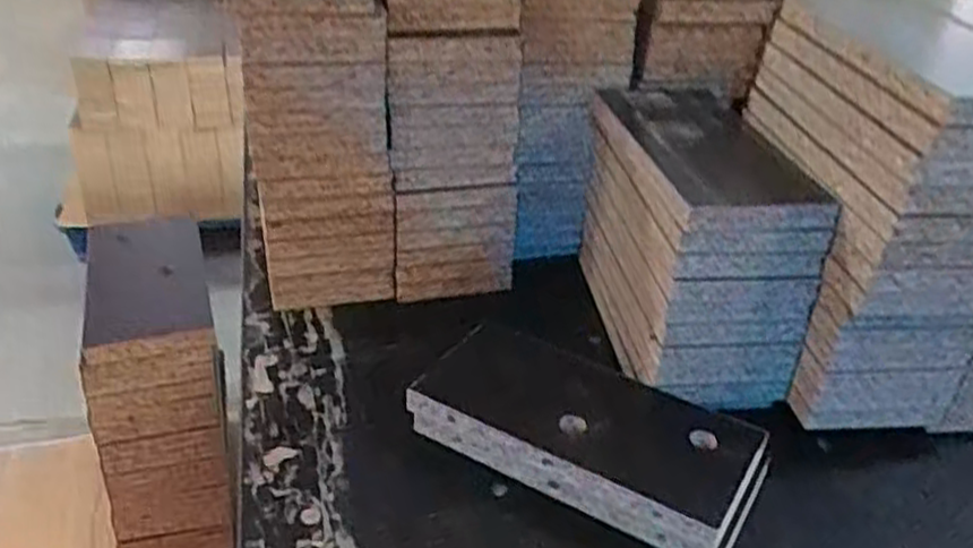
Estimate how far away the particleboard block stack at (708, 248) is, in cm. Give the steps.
Edges: (704, 90), (704, 406)
Physical size ≈ 22.2 cm
Size in the image = 406 - 90 = 316 px
Focal length ≈ 840 px
Distance from the camera = focal length * physical size / size in the image = 840 * 22.2 / 316 = 59.0 cm
